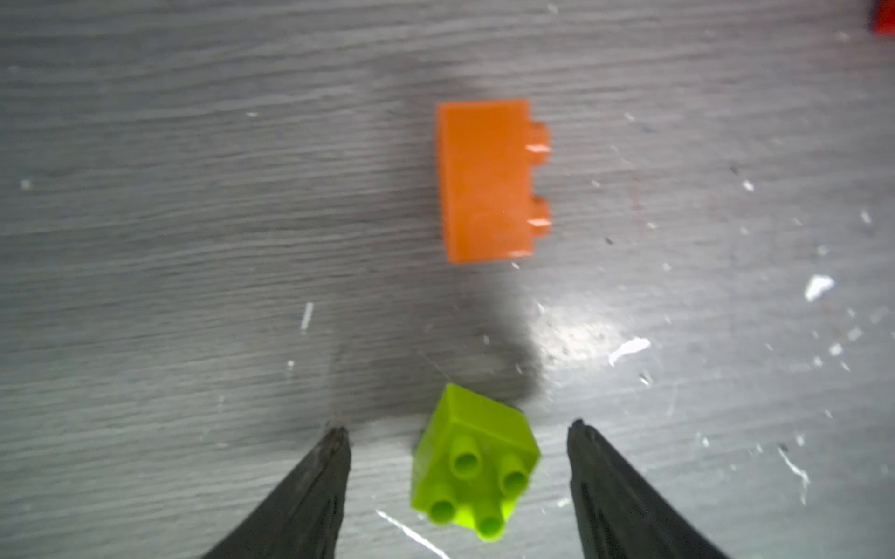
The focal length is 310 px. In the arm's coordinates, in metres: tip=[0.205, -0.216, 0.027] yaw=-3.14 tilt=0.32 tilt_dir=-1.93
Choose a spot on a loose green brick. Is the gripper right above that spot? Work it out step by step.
Loose green brick: pixel (472, 465)
Where the gripper would land: (455, 446)
Offset right in the image ≈ 0.003 m
Offset up in the image ≈ 0.006 m (measured parallel to the ground, though from here the point appears below the landing spot)
Image right, in the arm's axes = (cos(yaw), sin(yaw)) = (cos(-3.14), sin(-3.14)) = (-1.000, -0.002)
Image up, in the arm's axes = (-sin(yaw), cos(yaw)) = (0.002, -1.000)
Move = offset right × image right + offset up × image up = 0.003 × (-1.000, -0.002) + 0.006 × (0.002, -1.000) = (-0.003, -0.006) m
Target = tip + move = (0.205, -0.216) + (-0.003, -0.006) = (0.202, -0.222) m
Distance to move = √((-0.003)² + (-0.006)²) = 0.007 m
Lined up (within 0.02 m)? 0.007 < 0.02, so yes
